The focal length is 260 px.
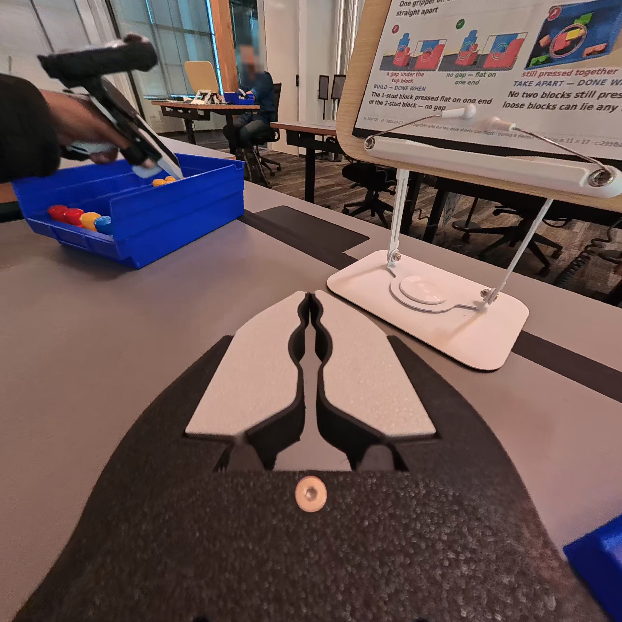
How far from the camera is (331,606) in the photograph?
0.123 ft

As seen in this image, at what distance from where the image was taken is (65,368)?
0.246 meters

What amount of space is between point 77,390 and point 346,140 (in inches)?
15.11

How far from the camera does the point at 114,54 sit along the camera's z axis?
32.4 cm

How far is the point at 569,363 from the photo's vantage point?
267mm

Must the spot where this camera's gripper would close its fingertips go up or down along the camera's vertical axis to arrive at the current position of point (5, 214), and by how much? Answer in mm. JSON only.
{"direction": "up", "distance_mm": 181}

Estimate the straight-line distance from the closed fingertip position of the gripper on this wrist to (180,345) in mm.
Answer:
193

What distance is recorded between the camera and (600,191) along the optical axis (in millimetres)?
178

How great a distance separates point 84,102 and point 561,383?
2.102ft

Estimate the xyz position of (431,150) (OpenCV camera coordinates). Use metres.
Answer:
(0.111, -0.147, 0.240)

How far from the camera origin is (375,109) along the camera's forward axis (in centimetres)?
28.2

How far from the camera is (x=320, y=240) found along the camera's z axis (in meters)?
0.482

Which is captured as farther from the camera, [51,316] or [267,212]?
[267,212]

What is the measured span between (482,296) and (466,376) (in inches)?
4.84

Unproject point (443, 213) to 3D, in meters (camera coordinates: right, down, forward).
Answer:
(1.040, -0.768, 2.046)

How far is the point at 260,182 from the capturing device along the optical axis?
10.751 ft

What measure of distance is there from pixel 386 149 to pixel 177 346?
295 mm

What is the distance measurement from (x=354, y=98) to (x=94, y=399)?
40.4 centimetres

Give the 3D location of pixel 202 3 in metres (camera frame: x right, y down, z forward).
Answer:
(-2.072, -5.863, 4.974)

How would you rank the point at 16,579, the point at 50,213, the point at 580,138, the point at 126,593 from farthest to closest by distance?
the point at 50,213 → the point at 580,138 → the point at 16,579 → the point at 126,593

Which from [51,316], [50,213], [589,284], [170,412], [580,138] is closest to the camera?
[170,412]

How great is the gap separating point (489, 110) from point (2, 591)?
451mm

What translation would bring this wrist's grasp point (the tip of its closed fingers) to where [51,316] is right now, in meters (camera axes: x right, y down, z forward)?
(-0.299, 0.015, 0.156)

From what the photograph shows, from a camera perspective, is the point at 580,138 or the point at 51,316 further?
the point at 51,316

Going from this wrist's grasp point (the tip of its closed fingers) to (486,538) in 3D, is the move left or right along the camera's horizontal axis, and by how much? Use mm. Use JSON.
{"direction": "right", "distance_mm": 30}

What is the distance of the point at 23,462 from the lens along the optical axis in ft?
0.600

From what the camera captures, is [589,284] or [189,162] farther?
[589,284]
